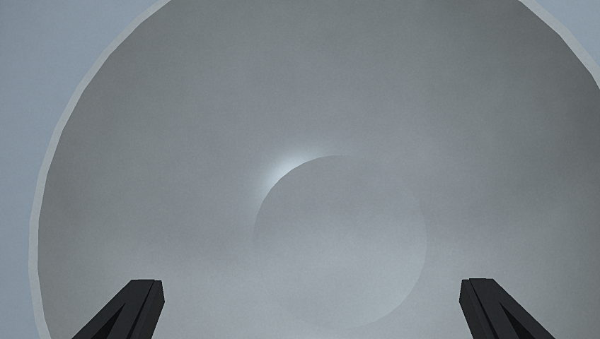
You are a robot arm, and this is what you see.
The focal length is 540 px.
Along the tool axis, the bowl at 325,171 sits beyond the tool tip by 11.2 cm.
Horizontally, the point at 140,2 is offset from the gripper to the left.
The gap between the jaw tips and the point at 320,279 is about 10.3 cm.
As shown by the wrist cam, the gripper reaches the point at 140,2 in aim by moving up.
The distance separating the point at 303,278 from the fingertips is 10.4 cm.
